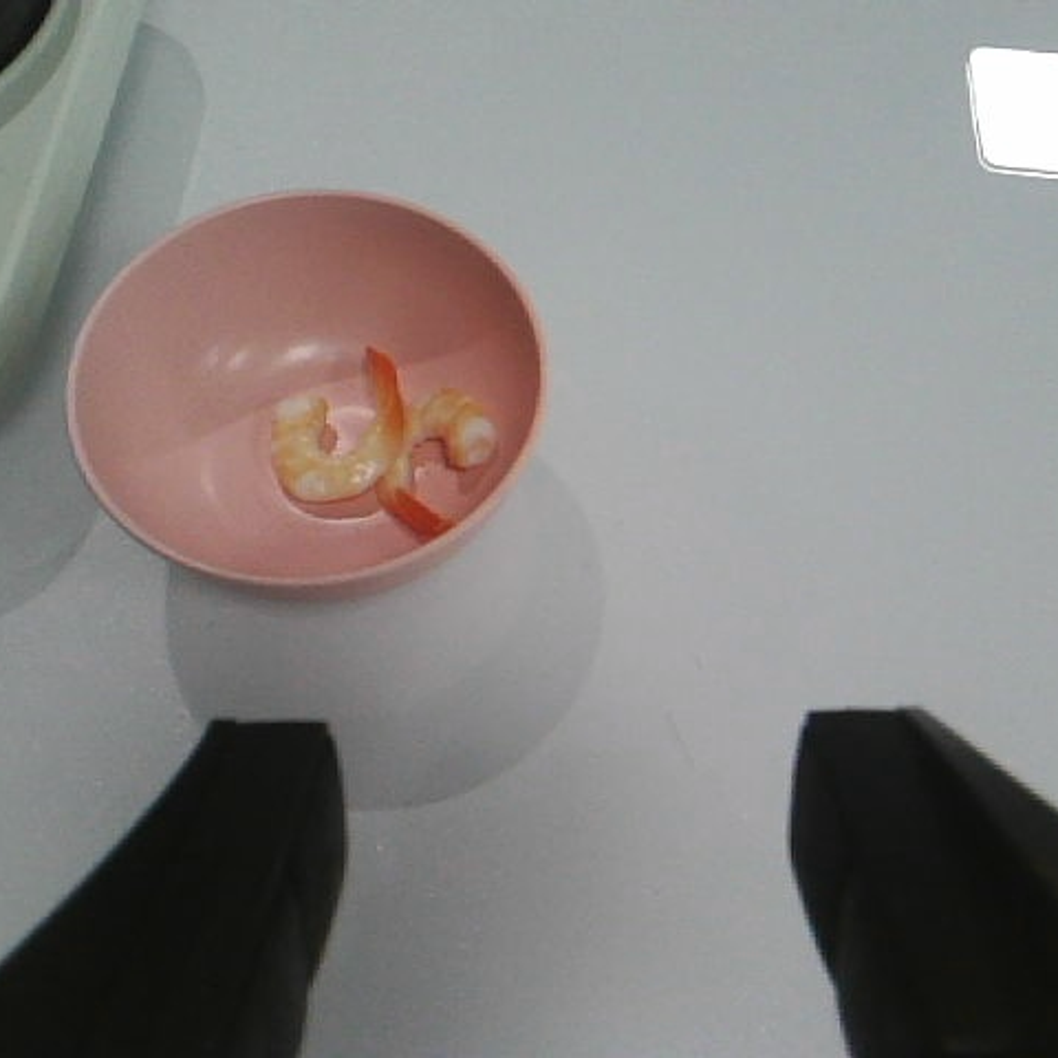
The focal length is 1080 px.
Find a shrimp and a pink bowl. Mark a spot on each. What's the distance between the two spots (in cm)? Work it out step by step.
Shrimp: at (316, 474), depth ≈ 34.3 cm
Pink bowl: at (261, 303), depth ≈ 35.0 cm
Gap across the image ≈ 5.9 cm
Depth gap = 35.0 - 34.3 = 0.7 cm
Total distance = sqrt(gap across the image^2 + depth gap^2) = sqrt(5.9^2 + 0.7^2) = 5.9 cm
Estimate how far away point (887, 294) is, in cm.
41.2
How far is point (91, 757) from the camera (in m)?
0.32
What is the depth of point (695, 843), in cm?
31.6
